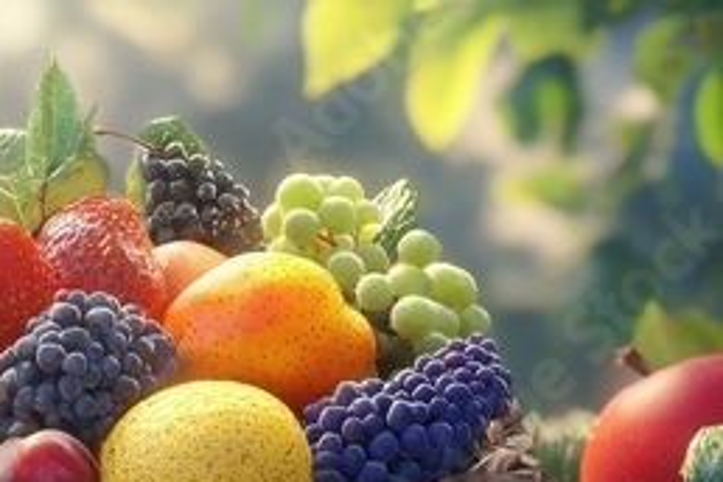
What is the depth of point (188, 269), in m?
1.434
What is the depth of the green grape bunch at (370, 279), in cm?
142.1
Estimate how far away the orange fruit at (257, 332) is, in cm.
135.7
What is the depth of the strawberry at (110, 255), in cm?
139.3
